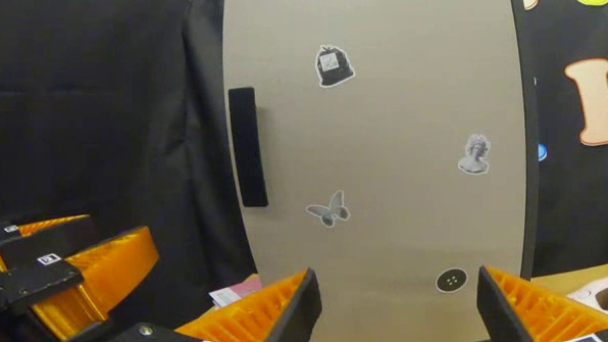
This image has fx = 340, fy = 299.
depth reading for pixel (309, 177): 387 millimeters
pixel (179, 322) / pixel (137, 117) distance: 861 millimeters
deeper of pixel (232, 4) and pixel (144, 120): Pixel (144, 120)
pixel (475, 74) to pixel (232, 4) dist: 324 millimeters
